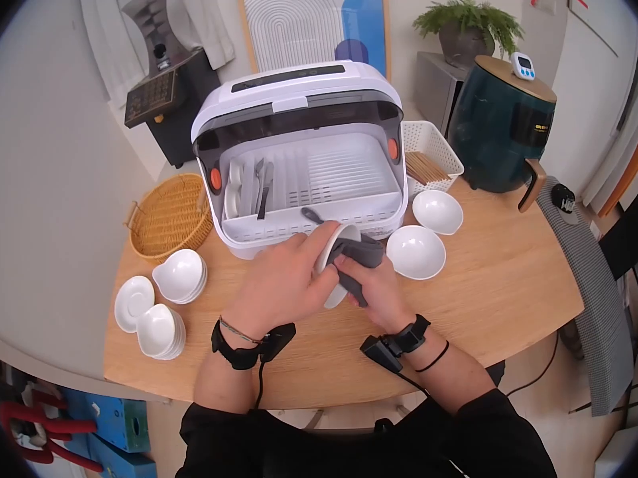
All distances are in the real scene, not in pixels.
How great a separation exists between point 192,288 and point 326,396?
30.7 centimetres

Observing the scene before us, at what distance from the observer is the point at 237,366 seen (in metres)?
0.241

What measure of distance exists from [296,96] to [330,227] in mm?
193

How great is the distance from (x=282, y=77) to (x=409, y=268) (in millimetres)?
401

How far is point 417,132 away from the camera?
1.867 ft

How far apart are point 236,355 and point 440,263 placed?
1.248ft

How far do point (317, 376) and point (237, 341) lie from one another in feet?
0.632

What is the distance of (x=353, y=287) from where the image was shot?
13.47 inches

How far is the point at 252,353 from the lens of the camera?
0.810ft

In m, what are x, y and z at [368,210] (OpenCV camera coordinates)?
(0.097, -0.057, 0.480)

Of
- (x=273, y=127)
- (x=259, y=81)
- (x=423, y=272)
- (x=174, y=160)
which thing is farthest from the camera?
(x=174, y=160)

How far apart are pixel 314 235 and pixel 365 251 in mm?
107

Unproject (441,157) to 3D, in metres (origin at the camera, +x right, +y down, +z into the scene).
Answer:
(0.307, -0.205, 0.540)

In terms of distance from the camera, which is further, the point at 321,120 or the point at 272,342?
the point at 321,120

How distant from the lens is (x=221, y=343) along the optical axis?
23.5cm

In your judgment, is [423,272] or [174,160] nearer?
[423,272]

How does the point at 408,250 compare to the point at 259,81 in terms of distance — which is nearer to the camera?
the point at 259,81

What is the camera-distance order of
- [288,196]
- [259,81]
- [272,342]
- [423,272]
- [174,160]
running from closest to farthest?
[272,342], [259,81], [423,272], [288,196], [174,160]

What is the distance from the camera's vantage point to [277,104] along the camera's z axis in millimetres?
303

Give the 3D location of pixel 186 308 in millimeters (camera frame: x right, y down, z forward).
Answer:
(-284, 150, 455)

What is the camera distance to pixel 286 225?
486mm

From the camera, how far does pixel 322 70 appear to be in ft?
1.044

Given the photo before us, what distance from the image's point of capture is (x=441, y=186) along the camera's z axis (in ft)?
1.625
